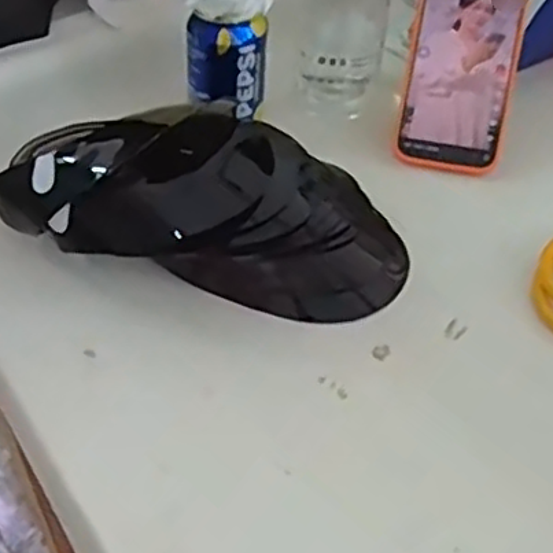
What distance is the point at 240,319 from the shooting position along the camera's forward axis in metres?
0.538

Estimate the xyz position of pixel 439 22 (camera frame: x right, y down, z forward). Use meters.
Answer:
(0.131, -0.207, 0.658)

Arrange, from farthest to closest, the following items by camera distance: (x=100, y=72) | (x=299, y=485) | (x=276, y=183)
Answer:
1. (x=100, y=72)
2. (x=276, y=183)
3. (x=299, y=485)

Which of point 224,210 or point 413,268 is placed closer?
point 224,210

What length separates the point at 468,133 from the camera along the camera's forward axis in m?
0.656

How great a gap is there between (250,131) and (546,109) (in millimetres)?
280

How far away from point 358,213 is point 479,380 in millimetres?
136

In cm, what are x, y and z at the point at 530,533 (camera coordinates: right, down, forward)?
(13.3, 13.6, 47.3)

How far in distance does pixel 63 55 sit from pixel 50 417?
32.9 cm

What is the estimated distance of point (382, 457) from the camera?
1.627 feet

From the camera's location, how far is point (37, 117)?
63.7 centimetres

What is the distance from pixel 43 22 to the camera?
2.250 ft

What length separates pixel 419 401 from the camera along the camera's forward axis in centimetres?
52.2

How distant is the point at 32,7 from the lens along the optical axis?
0.669 m

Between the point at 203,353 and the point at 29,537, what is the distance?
782 mm

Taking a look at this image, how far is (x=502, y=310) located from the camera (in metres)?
0.570

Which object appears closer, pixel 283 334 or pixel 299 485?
pixel 299 485

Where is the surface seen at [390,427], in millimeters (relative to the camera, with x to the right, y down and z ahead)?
(66, 89, 509)

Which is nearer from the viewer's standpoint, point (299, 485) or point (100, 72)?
point (299, 485)

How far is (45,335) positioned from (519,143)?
0.412 metres

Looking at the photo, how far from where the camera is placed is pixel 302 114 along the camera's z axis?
0.738 metres

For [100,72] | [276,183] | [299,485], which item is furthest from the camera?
[100,72]

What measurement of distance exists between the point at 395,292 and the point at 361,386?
84 millimetres
